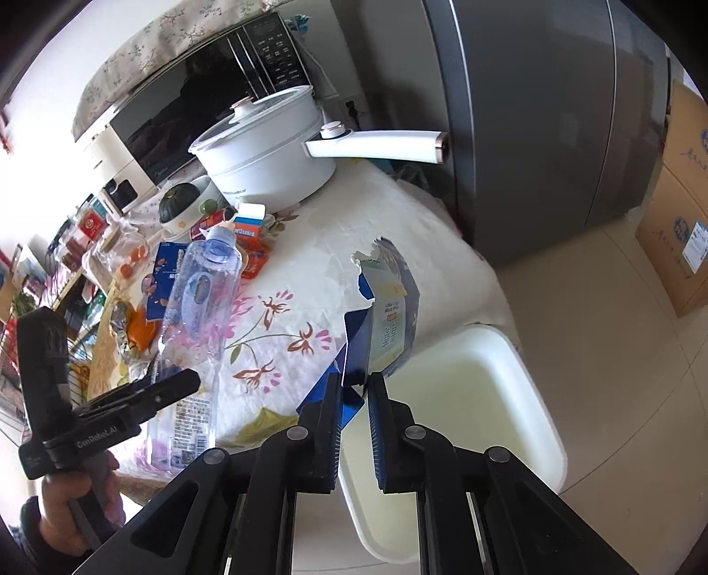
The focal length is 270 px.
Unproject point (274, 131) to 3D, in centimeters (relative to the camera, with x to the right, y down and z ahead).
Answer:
(-11.4, -25.2, 30.9)

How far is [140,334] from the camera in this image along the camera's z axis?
0.346m

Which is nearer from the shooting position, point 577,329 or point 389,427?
point 389,427

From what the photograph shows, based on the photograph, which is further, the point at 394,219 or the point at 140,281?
the point at 140,281

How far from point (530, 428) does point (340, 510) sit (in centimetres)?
39.1

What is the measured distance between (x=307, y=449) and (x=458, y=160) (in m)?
0.471

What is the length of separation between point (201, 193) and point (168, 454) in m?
0.525

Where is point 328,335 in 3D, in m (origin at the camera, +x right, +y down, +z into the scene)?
(-0.028, 0.024, 0.276)

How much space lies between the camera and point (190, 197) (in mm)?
446

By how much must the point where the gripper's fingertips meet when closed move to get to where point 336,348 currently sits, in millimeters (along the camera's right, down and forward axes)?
(-20, 0, 136)

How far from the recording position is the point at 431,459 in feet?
0.209

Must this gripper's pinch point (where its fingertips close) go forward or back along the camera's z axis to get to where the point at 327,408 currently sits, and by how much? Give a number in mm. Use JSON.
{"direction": "back", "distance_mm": 38}

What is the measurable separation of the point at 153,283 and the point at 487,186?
54.7 cm

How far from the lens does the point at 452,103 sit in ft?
0.984

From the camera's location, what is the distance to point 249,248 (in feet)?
1.169

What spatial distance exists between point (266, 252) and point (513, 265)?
55.9 centimetres

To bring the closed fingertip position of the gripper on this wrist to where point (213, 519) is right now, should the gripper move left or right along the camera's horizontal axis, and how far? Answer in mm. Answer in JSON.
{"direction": "left", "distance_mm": 34}

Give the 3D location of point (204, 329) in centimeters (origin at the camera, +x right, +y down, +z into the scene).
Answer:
(-12.2, 1.5, 19.5)

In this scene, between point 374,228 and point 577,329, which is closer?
point 374,228

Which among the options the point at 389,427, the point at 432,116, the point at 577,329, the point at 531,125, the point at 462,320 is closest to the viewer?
the point at 389,427

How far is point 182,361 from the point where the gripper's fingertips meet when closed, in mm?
145

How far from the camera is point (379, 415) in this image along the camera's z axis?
89 mm

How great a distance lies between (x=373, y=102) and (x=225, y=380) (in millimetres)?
824

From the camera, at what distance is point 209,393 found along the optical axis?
18.2 cm

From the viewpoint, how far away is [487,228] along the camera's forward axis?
17.92 inches

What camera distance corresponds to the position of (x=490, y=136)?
302mm

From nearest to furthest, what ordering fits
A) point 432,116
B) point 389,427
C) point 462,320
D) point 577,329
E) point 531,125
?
point 389,427 < point 462,320 < point 531,125 < point 432,116 < point 577,329
